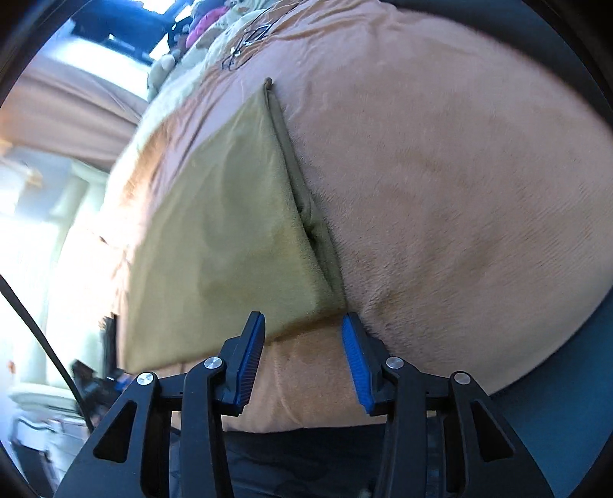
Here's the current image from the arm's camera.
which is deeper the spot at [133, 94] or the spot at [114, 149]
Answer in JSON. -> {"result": "spot at [114, 149]"}
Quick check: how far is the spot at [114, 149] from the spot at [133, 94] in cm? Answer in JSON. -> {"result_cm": 53}
